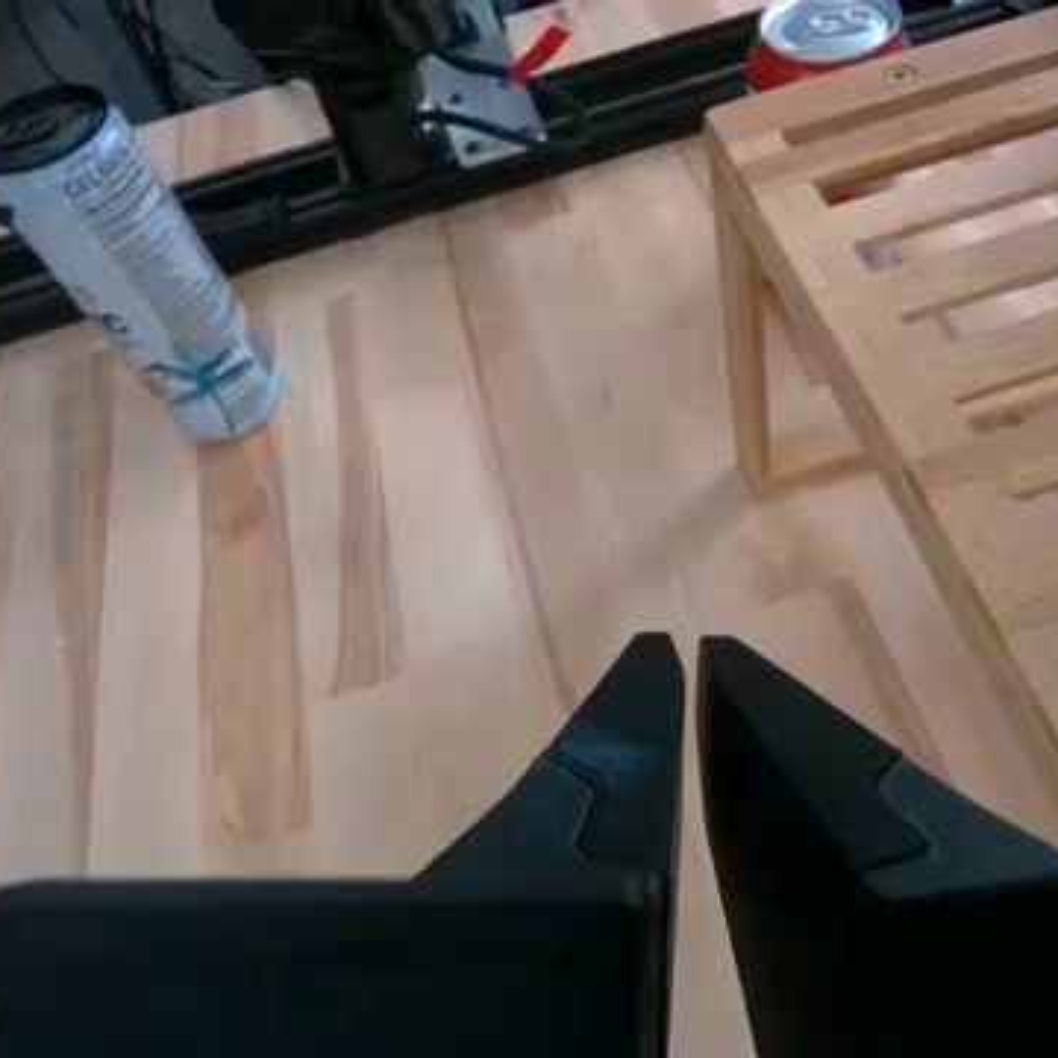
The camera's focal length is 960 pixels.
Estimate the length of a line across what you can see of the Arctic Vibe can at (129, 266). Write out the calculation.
Real size ≈ 5.4 cm
Edge pixels: (81, 306), (187, 221)
Size in pixels = √((187 - 81)² + (306 - 221)²) = 136 px
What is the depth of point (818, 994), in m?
0.065
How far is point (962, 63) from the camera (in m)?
0.265
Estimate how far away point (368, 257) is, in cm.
52.5
